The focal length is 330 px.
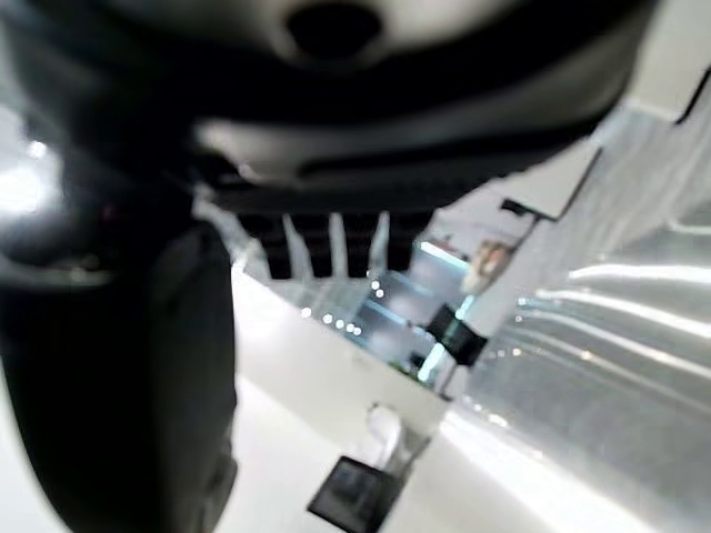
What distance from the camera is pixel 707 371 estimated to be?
0.179m

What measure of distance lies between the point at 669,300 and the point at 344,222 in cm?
25.2

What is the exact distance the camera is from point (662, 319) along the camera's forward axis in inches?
8.92

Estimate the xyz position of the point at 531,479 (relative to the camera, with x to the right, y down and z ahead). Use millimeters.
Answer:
(143, 163, 272)

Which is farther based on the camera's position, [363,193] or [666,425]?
[666,425]

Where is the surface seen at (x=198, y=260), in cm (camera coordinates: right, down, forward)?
(-2.9, -0.3, 6.3)

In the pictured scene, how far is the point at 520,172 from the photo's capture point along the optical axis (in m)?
0.067

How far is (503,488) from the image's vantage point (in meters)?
0.299

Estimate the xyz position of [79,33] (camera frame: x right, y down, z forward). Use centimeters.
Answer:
(-3.2, -2.8, 3.8)

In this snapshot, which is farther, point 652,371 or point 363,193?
point 652,371

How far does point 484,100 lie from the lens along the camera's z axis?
0.050 metres

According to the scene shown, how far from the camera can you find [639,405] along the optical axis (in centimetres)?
21.1

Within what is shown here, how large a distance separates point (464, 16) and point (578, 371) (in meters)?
0.318

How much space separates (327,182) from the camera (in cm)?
6.2

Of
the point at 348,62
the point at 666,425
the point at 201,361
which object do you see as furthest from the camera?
the point at 666,425

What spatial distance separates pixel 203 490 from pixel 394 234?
0.089 metres

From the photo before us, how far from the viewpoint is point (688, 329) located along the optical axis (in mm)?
203

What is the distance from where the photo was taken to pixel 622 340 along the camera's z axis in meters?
0.253

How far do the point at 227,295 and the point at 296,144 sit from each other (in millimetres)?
37

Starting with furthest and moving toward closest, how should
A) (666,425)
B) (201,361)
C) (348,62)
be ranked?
(666,425), (201,361), (348,62)

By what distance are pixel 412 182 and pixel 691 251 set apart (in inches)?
10.91

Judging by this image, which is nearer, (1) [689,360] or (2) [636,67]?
(2) [636,67]
